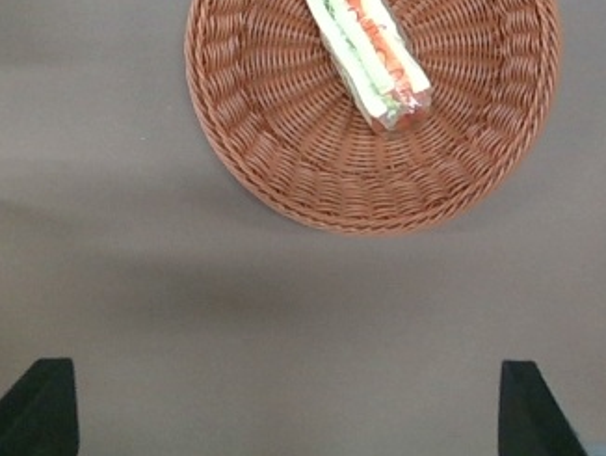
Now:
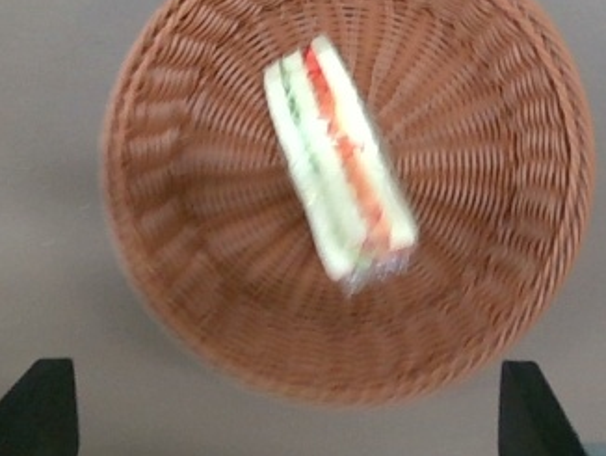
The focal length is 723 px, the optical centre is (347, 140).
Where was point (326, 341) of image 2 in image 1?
[368, 190]
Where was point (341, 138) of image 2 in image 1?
[367, 21]
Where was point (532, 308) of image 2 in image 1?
[523, 143]
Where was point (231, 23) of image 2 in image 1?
out of view
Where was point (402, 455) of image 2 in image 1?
[434, 279]
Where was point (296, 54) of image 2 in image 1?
out of view
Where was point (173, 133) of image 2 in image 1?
[235, 39]
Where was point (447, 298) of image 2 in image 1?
[458, 149]
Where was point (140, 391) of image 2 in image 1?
[226, 248]
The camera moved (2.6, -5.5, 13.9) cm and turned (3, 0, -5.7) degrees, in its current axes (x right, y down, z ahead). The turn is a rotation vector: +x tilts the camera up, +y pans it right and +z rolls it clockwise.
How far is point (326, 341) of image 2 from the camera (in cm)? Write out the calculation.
Same point in image 1: (368, 190)
Lens distortion: small
Without the rotation = (368, 190) rotated by (-3, 0, 5.7) degrees = (361, 230)
Shift in y = 230 - 341 = -111 px
Pixels from centre = 230 - 140 = 90 px
Depth = (focal length × move down - pixels from centre × move ahead) / shift = (723 × (-5.5) - 90 × 13.9) / (-111) = (-3976.5 - 1251) / (-111) = -5227.5 / (-111) = 47.1 cm
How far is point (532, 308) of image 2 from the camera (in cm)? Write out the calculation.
Same point in image 1: (523, 143)
Lens distortion: small
Without the rotation = (523, 143) rotated by (-3, 0, 5.7) degrees = (520, 198)
Shift in y = 198 - 308 = -110 px
Pixels from centre = 198 - 140 = 58 px
Depth = (focal length × move down - pixels from centre × move ahead) / shift = (723 × (-5.5) - 58 × 13.9) / (-110) = (-3976.5 - 806.2) / (-110) = -4782.7 / (-110) = 43.5 cm
